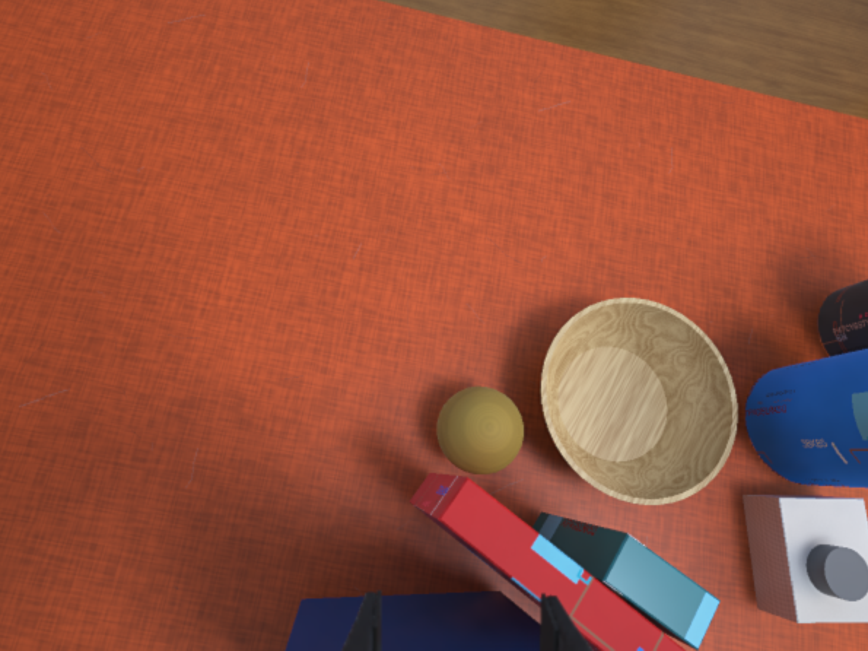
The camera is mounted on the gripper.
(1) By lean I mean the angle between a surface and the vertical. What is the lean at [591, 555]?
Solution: About 0°
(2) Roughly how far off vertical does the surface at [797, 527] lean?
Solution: About 90°
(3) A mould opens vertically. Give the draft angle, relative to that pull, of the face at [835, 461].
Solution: About 0°
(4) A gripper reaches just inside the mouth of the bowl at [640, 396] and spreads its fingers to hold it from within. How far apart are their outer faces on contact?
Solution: About 0.11 metres
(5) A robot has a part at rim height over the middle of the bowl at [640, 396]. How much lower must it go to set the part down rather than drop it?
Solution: About 0.04 metres
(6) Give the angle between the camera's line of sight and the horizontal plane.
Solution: About 74°
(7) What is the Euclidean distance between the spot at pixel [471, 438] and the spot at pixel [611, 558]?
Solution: About 0.09 metres
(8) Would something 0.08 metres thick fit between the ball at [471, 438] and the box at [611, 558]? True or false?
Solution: False
